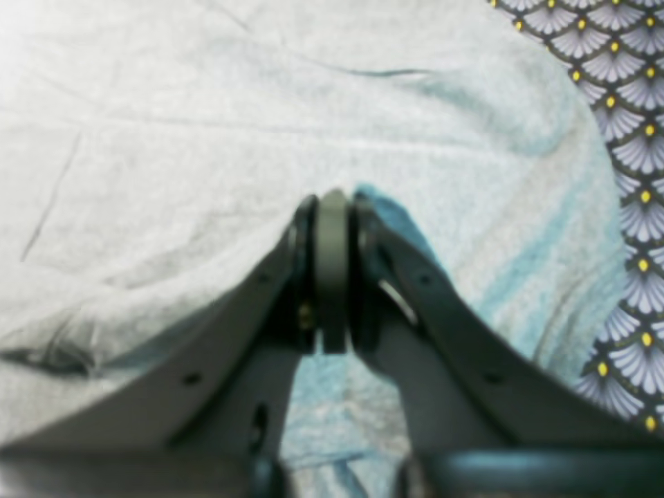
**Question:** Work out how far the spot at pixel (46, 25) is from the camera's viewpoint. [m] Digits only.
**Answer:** 0.333

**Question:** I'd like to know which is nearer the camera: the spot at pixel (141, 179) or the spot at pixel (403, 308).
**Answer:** spot at pixel (403, 308)

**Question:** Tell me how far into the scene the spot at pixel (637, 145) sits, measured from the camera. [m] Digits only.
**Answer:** 0.223

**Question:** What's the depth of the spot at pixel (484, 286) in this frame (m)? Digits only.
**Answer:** 0.210

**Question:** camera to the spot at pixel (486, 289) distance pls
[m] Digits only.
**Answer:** 0.209

